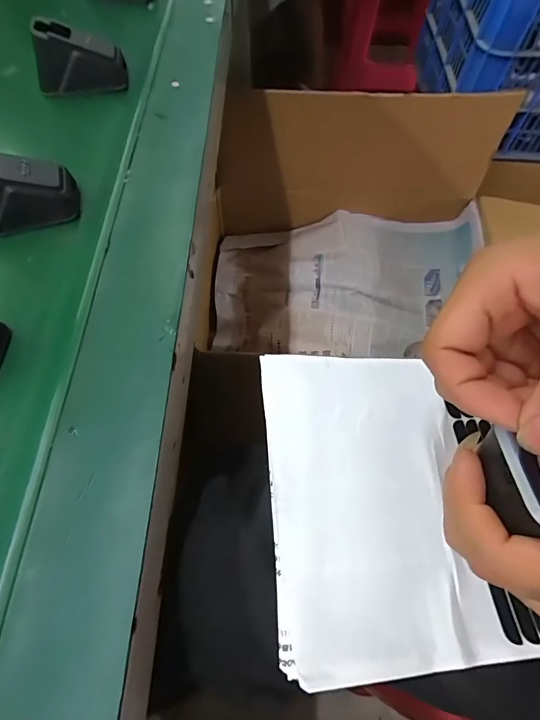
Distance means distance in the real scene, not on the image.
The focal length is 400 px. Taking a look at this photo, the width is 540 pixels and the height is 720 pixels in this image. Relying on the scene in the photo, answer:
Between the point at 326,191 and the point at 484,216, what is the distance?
0.984 ft

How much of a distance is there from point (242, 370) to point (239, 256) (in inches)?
11.32

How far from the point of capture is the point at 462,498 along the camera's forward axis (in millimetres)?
152

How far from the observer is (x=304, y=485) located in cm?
21.6

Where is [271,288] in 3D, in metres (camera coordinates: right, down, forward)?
(0.002, -0.137, 0.765)

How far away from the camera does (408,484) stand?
0.742ft

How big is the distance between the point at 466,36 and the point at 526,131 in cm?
20.0

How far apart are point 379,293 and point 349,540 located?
60.9 cm

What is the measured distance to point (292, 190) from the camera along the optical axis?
0.776 meters

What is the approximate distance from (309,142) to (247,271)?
24.8cm

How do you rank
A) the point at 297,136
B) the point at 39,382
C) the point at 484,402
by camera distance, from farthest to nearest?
the point at 297,136 > the point at 39,382 > the point at 484,402

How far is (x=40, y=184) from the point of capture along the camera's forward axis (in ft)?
0.826

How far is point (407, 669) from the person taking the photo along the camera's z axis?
0.180 meters

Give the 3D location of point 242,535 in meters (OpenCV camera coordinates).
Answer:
(-0.015, 0.092, 0.210)

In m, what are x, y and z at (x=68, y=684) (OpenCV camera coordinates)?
(-0.077, 0.125, 0.153)

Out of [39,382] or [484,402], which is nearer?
[484,402]

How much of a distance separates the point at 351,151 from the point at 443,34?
0.361m

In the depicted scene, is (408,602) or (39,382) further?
(39,382)

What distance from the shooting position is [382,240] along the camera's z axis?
79.9cm

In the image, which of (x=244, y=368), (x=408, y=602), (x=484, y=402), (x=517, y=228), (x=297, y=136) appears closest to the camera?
(x=484, y=402)

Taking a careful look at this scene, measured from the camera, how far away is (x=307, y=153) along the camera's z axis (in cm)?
70.1

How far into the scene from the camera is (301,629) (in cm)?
17.9

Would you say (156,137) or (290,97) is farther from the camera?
(290,97)
